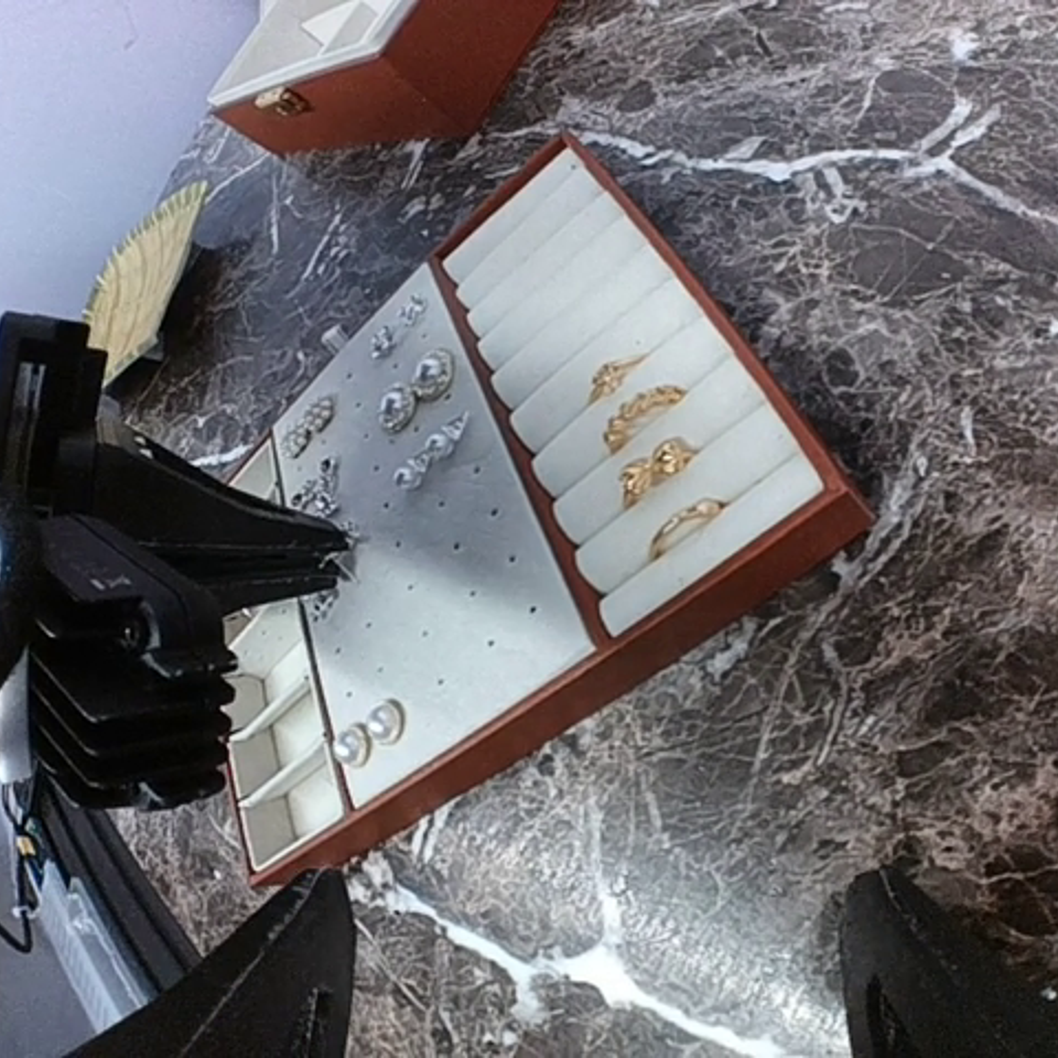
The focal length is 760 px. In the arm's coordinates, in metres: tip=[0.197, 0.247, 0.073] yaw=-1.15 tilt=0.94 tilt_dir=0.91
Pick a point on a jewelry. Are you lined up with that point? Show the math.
Jewelry: pixel (642, 406)
Going straight down, the gripper lands at: (769, 866)
Error right in the image ~ -0.014 m
Error up in the image ~ 0.099 m
Image right, in the arm's axes = (cos(yaw), sin(yaw)) = (cos(-1.15), sin(-1.15)) = (0.408, -0.913)
Image up, in the arm's axes = (-sin(yaw), cos(yaw)) = (0.913, 0.408)
Move = error right * image right + error up * image up = -0.014 * (0.408, -0.913) + 0.099 * (0.913, 0.408) = (0.085, 0.053) m
New position = tip + move = (0.197, 0.247) + (0.085, 0.053) = (0.282, 0.300) m
Distance to move = sqrt(0.085**2 + 0.053**2) = 0.100 m
Lined up (within 0.02 m)? 0.100 >= 0.02, so no
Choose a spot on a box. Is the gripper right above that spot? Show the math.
Box: pixel (543, 571)
Going straight down, the gripper lands at: (769, 866)
Error right in the image ~ -0.042 m
Error up in the image ~ 0.066 m
Image right, in the arm's axes = (cos(yaw), sin(yaw)) = (cos(-1.15), sin(-1.15)) = (0.408, -0.913)
Image up, in the arm's axes = (-sin(yaw), cos(yaw)) = (0.913, 0.408)
Move = error right * image right + error up * image up = -0.042 * (0.408, -0.913) + 0.066 * (0.913, 0.408) = (0.043, 0.065) m
New position = tip + move = (0.197, 0.247) + (0.043, 0.065) = (0.240, 0.312) m
Distance to move = sqrt(0.043**2 + 0.065**2) = 0.078 m
Lined up (within 0.02 m)? 0.078 >= 0.02, so no
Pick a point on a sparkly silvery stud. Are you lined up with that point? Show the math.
Sparkly silvery stud: pixel (397, 402)
Going straight down, the gripper lands at: (769, 866)
Error right in the image ~ -0.096 m
Error up in the image ~ 0.127 m
Image right, in the arm's axes = (cos(yaw), sin(yaw)) = (cos(-1.15), sin(-1.15)) = (0.408, -0.913)
Image up, in the arm's axes = (-sin(yaw), cos(yaw)) = (0.913, 0.408)
Move = error right * image right + error up * image up = -0.096 * (0.408, -0.913) + 0.127 * (0.913, 0.408) = (0.077, 0.139) m
New position = tip + move = (0.197, 0.247) + (0.077, 0.139) = (0.274, 0.386) m
Distance to move = sqrt(0.077**2 + 0.139**2) = 0.159 m
Lined up (within 0.02 m)? 0.159 >= 0.02, so no
